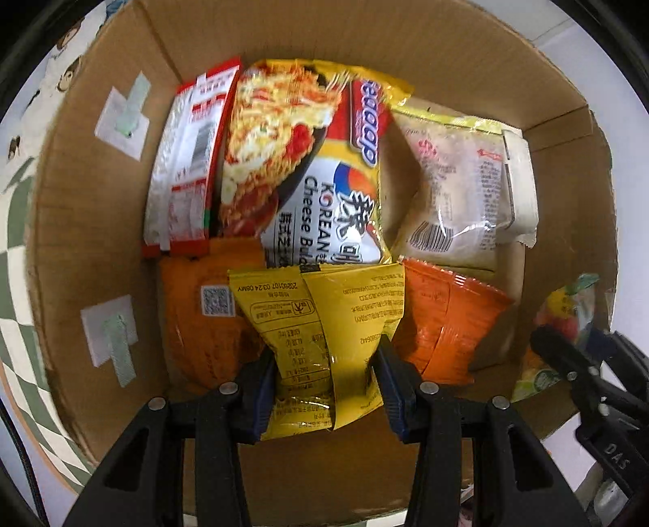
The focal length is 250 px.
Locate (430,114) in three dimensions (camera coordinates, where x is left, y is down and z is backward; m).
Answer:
(-0.068, -0.105, -0.129)

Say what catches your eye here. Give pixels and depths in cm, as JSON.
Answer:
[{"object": "yellow packet", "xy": [316, 326], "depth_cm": 9.5}, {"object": "noodle packet", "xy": [308, 162], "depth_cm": 11.2}]

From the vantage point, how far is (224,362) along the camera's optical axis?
0.343 ft

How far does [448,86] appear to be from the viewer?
0.430ft

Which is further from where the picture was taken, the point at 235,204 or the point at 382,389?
the point at 235,204

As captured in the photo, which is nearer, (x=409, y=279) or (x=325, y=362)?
(x=325, y=362)

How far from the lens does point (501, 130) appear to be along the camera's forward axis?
13.6 centimetres

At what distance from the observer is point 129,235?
11.0 centimetres

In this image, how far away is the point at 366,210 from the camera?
121 mm

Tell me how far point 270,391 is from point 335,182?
0.319 ft

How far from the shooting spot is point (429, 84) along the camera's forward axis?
134 mm

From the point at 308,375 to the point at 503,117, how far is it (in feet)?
0.831

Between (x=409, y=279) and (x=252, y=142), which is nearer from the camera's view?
(x=252, y=142)

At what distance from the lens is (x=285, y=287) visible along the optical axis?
3.86 inches

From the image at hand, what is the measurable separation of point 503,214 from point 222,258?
18.5cm

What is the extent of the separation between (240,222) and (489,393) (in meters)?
0.210

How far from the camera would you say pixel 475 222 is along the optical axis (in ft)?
0.416

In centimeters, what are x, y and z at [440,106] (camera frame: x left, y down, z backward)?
(-9.4, -14.1, -15.7)
